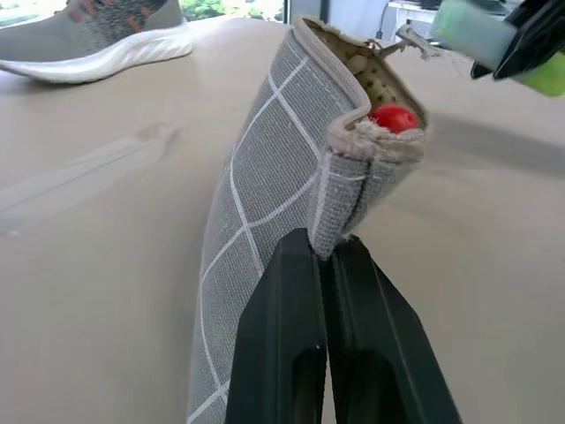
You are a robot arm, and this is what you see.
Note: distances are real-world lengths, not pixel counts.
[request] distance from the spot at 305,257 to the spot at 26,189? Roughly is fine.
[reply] 21 cm
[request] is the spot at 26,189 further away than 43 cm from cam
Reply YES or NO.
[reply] NO
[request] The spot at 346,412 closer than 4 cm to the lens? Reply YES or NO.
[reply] NO
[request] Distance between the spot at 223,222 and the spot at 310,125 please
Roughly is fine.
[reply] 5 cm
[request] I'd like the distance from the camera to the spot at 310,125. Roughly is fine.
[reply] 11 cm
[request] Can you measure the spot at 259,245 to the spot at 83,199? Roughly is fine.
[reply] 14 cm
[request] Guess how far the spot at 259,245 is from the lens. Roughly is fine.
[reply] 11 cm
